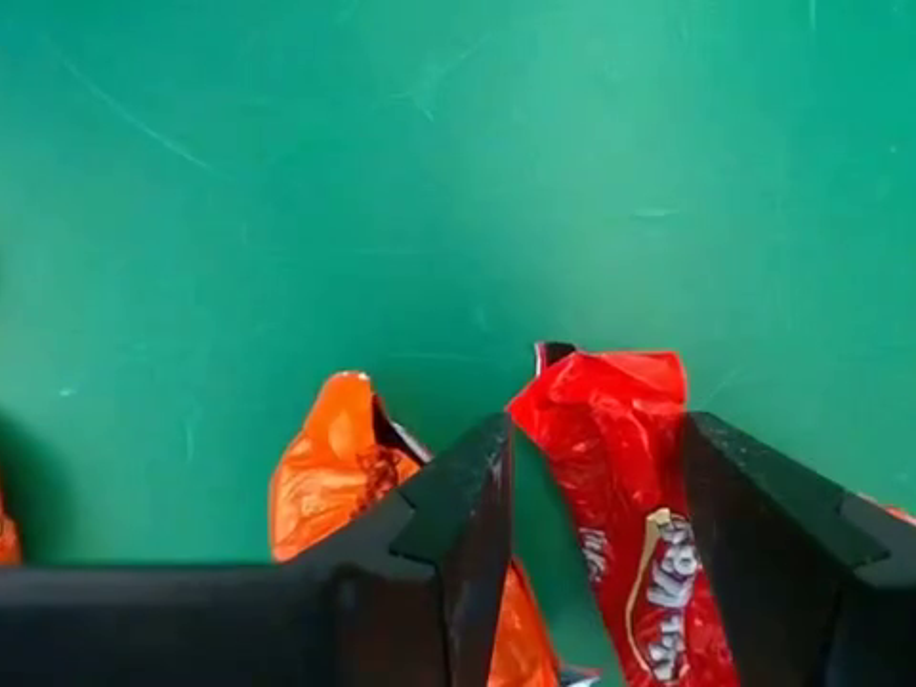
### A vertical partition drawn in the image halfway between the orange packet at (x=325, y=487) and the red packet at (x=600, y=411) splits the picture in two. Which part holds the orange packet at (x=325, y=487): left or right?
left

### Suppose this photo were printed on window glass so it reads correctly from indoors. Seen from outdoors, is the orange packet at (x=325, y=487) to the left or right of the red packet at (x=600, y=411)?
right

